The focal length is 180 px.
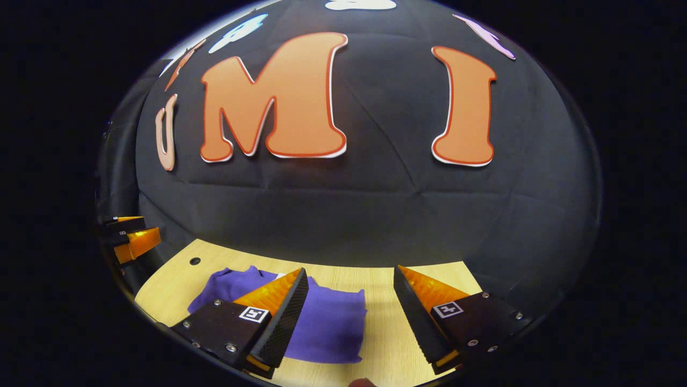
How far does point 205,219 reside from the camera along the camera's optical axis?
0.43 meters

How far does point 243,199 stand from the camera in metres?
0.36

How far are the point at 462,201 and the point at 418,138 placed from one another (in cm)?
19.7

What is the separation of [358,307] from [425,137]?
431mm

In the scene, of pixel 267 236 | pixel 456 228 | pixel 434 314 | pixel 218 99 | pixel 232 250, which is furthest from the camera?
pixel 232 250

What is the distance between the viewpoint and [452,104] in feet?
0.70

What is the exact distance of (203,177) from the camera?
1.102ft

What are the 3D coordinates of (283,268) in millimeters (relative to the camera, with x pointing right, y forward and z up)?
(-190, 470, -247)

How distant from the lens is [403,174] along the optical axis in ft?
0.99

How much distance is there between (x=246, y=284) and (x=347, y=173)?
1.402ft

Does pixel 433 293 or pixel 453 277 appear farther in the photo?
pixel 453 277

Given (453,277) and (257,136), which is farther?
(453,277)

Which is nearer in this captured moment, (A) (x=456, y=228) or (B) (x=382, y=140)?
(B) (x=382, y=140)

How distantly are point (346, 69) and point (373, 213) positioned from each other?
0.32 meters

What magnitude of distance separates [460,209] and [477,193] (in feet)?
0.21

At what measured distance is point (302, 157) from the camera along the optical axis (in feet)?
0.96

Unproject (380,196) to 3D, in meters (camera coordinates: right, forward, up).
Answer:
(0.071, 0.331, 0.003)

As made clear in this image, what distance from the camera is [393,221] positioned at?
1.199ft

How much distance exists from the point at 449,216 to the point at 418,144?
0.21 meters

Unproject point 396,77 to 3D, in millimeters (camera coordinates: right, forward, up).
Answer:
(85, 204, 223)

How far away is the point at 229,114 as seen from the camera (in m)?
0.24

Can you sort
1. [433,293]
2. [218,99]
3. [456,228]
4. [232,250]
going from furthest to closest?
[232,250] > [456,228] > [218,99] > [433,293]

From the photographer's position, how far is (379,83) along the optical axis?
214 millimetres
